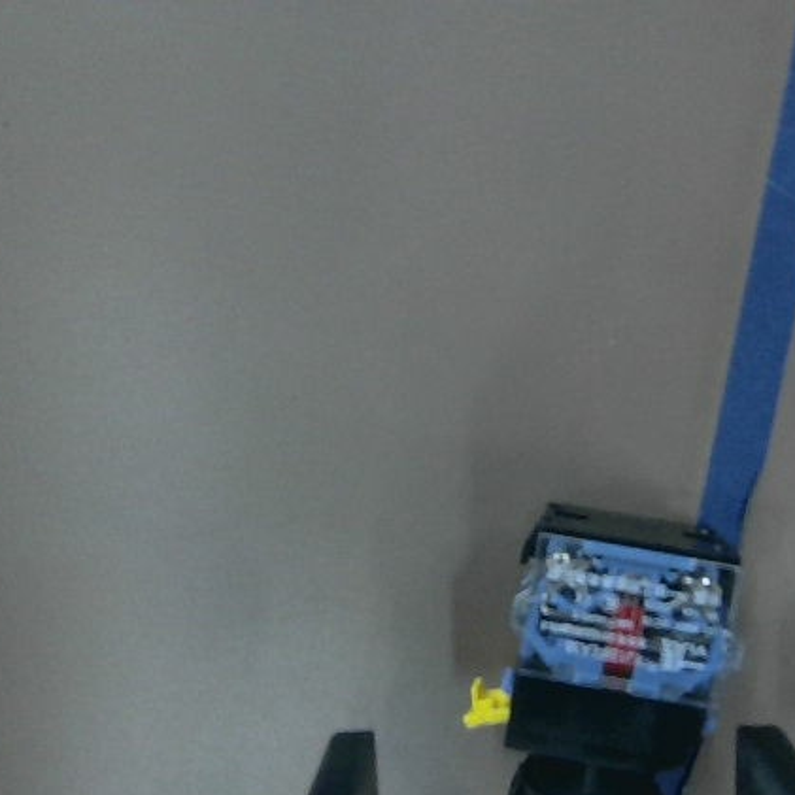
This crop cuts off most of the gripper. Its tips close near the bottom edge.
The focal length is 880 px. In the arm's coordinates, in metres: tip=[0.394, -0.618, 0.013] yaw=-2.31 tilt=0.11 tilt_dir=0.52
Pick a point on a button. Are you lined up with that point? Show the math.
Button: at (625, 633)
Spot straight below the gripper: (554, 771)
Offset right in the picture ≈ 0.013 m
Offset up in the picture ≈ 0.029 m
Picture right, in the arm's axes = (cos(yaw), sin(yaw)) = (cos(-2.31), sin(-2.31)) = (-0.674, -0.739)
Picture up, in the arm's axes = (-sin(yaw), cos(yaw)) = (0.739, -0.674)
Move = offset right * picture right + offset up * picture up = 0.013 * (-0.674, -0.739) + 0.029 * (0.739, -0.674) = (0.013, -0.029) m
New position = tip + move = (0.394, -0.618) + (0.013, -0.029) = (0.407, -0.647) m
Distance to move = sqrt(0.013^2 + (-0.029)^2) = 0.032 m
Lined up (within 0.02 m)? 0.032 >= 0.02, so no
